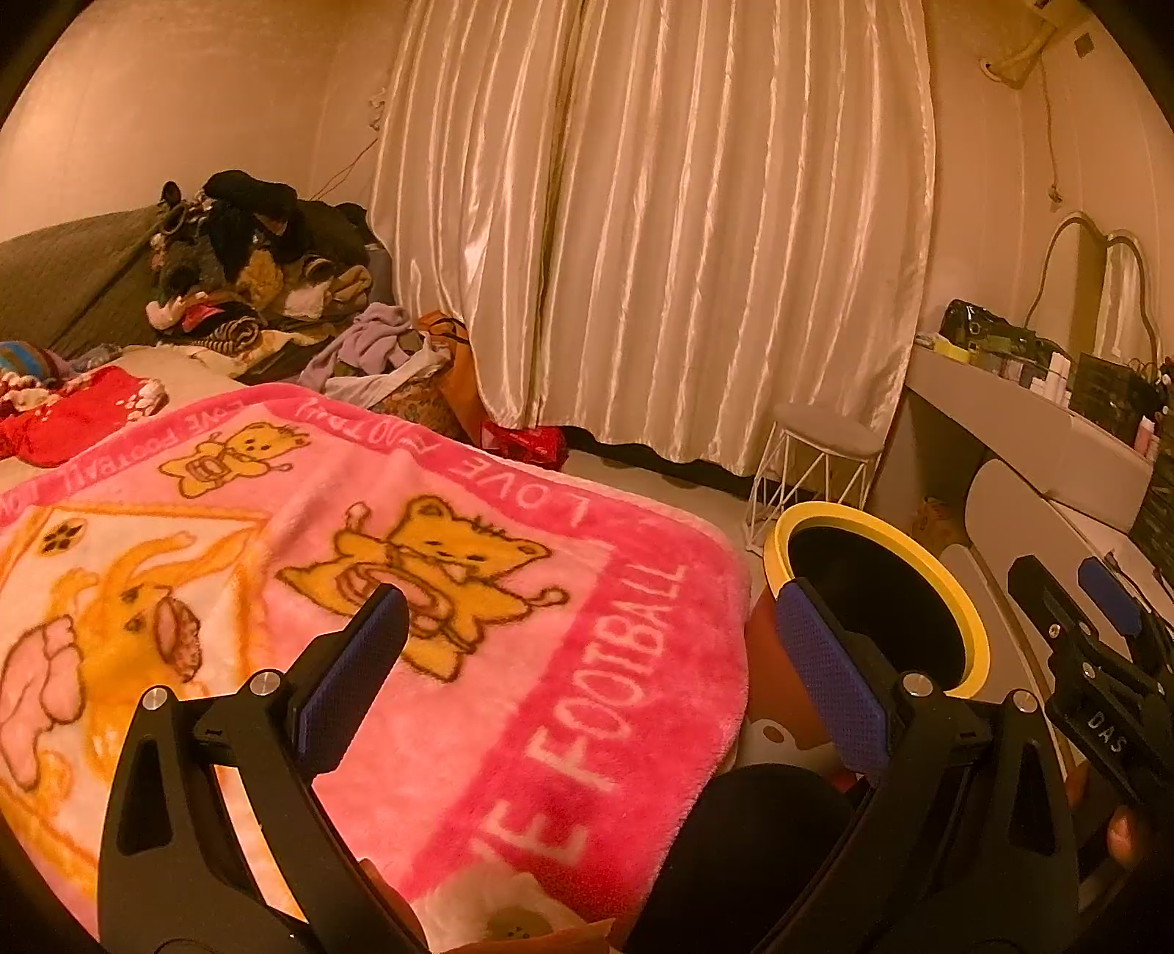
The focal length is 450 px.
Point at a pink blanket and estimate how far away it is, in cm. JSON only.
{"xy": [548, 726], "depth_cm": 23.1}
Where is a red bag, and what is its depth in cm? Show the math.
Pixel: (536, 445)
Edges: (481, 442), (567, 449)
Size in the image = √((567 - 481)² + (449 - 442)²) = 86 px
True size ≈ 31.7 cm
Depth = focal length · true size / size in the image = 450 · 31.7 / 86 = 165.9 cm
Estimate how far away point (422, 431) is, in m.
0.535
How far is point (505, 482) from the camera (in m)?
0.487
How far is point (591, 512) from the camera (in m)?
0.463
